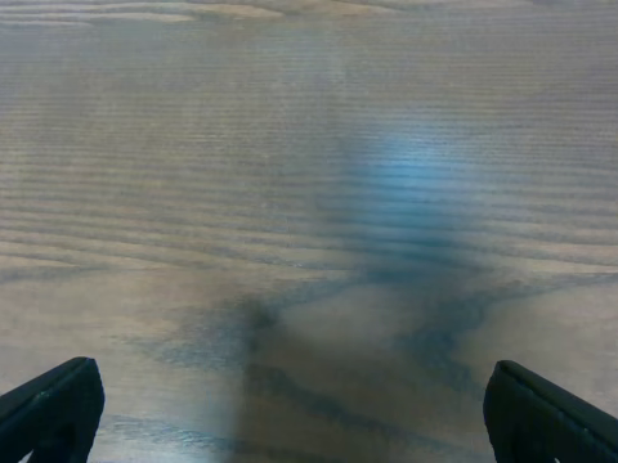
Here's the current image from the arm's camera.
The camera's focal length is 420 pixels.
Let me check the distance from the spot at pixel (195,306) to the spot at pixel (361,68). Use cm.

16.8 cm

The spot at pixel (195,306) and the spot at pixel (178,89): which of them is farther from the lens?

the spot at pixel (178,89)

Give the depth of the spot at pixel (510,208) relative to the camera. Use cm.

20.7 cm

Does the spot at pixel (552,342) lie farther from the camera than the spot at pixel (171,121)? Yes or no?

no

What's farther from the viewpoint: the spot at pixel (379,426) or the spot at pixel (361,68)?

the spot at pixel (361,68)

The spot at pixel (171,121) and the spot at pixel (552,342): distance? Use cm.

22.3 cm

